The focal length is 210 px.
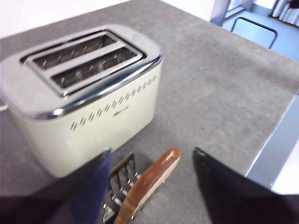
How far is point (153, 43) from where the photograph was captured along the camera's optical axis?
382 mm

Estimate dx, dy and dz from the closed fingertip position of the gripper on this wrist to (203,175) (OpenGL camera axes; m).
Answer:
(0.027, -0.007, 0.019)

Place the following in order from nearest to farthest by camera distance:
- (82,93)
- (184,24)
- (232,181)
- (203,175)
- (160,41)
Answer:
(232,181) < (203,175) < (82,93) < (160,41) < (184,24)

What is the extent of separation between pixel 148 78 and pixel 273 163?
32.6 cm

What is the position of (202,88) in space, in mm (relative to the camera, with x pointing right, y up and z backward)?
(139, 67, -596)

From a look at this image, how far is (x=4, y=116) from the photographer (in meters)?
0.462

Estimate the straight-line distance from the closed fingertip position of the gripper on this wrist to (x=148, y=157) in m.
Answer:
0.303

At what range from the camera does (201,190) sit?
0.119 metres

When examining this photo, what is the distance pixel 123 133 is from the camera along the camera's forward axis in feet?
1.289

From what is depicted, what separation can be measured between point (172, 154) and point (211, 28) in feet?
2.405

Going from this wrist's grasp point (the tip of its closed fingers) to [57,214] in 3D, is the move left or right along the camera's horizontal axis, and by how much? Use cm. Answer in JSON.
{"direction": "left", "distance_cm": 3.2}

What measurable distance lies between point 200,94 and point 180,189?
27.8 centimetres

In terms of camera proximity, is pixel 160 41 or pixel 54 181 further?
pixel 160 41

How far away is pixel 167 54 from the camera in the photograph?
2.287ft

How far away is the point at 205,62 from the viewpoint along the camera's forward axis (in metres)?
0.687

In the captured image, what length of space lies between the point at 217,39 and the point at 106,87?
2.098ft

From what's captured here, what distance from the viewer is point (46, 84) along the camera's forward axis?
0.281m

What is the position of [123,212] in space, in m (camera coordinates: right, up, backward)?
(-0.038, -0.128, -0.271)

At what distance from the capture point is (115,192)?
373 millimetres

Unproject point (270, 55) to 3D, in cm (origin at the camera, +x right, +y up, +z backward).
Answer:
(41.9, 20.5, -76.0)

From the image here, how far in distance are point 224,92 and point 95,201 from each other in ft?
1.803

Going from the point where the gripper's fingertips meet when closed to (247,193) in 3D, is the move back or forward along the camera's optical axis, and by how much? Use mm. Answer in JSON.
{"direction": "back", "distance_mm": 54}

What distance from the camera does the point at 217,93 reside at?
1.924 feet

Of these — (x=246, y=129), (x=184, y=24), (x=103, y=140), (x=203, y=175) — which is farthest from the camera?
(x=184, y=24)

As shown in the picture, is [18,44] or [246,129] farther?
[18,44]

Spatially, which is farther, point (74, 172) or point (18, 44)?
point (18, 44)

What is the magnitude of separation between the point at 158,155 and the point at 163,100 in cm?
16.2
